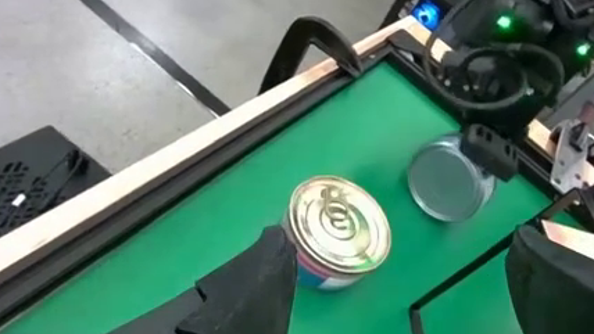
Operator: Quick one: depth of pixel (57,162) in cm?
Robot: 61.9
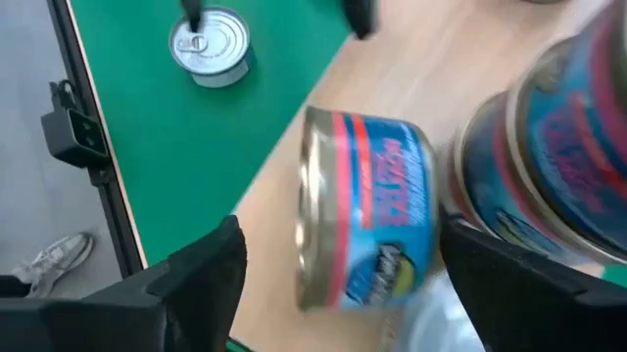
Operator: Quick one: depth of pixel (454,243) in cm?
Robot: 9.6
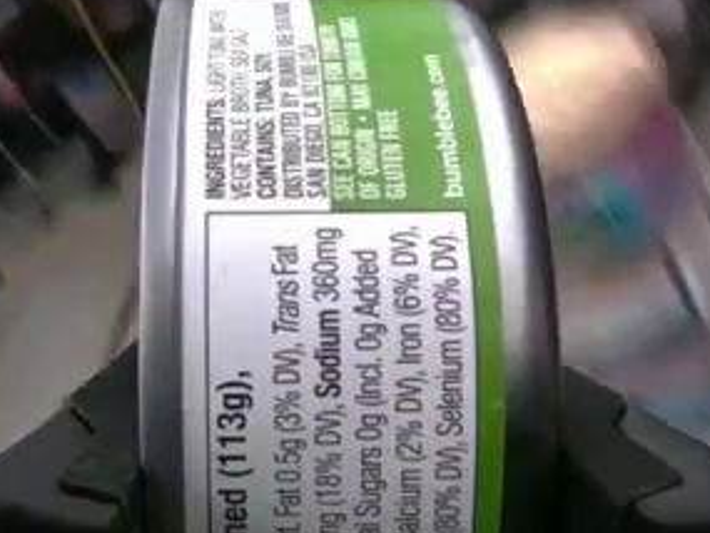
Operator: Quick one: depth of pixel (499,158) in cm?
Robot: 7.5
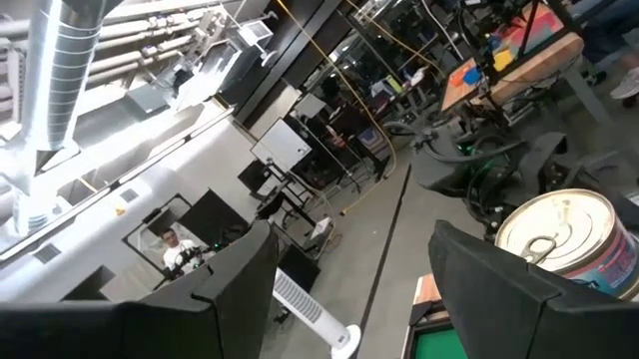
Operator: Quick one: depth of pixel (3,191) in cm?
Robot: 289.0
